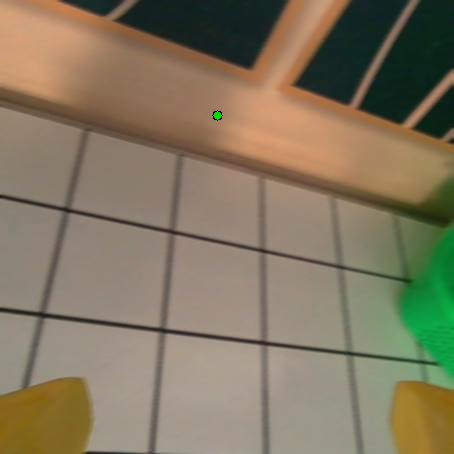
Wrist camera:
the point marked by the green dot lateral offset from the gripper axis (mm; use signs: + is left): 22
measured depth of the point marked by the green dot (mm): 425
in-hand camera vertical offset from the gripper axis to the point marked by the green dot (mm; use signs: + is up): 10
